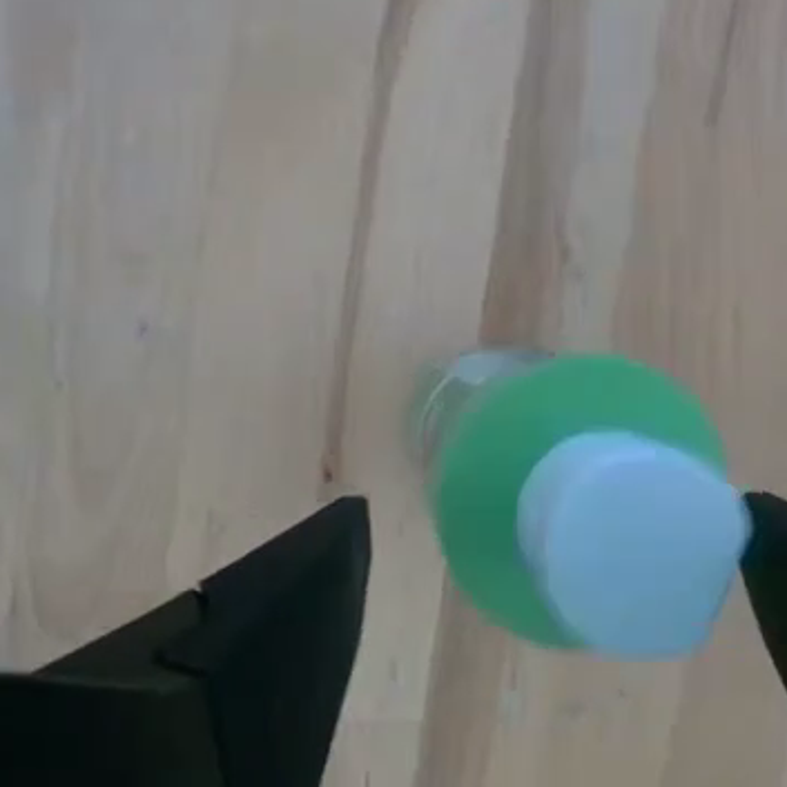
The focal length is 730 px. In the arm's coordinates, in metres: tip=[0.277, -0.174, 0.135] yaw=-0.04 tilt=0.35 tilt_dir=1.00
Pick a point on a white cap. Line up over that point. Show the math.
White cap: at (629, 542)
Going straight down, the gripper lands at: (549, 519)
Gap right in the picture ≈ 0.004 m
Gap up in the picture ≈ 0.002 m
Picture right, in the arm's axes = (cos(yaw), sin(yaw)) = (cos(-0.04), sin(-0.04)) = (0.999, -0.040)
Picture up, in the arm's axes = (-sin(yaw), cos(yaw)) = (0.040, 0.999)
Move = gap right × picture right + gap up × picture up = 0.004 × (0.999, -0.040) + 0.002 × (0.040, 0.999) = (0.004, 0.002) m
Target = tip + move = (0.277, -0.174) + (0.004, 0.002) = (0.281, -0.172) m
Distance to move = √(0.004² + 0.002²) = 0.004 m
Lined up before moving (within 0.02 m)? 0.004 < 0.02, so yes
